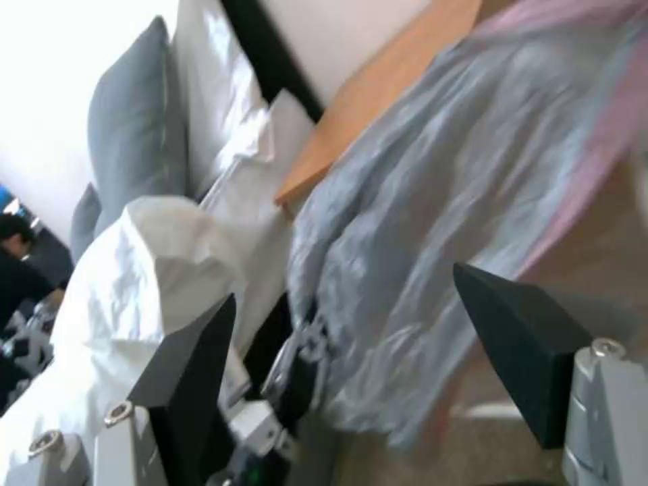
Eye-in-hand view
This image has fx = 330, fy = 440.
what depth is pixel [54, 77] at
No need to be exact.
roughly 925 millimeters

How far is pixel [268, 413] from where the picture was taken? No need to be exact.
roughly 269 millimeters

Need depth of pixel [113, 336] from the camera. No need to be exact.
roughly 471 millimeters

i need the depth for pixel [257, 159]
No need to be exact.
roughly 711 millimeters

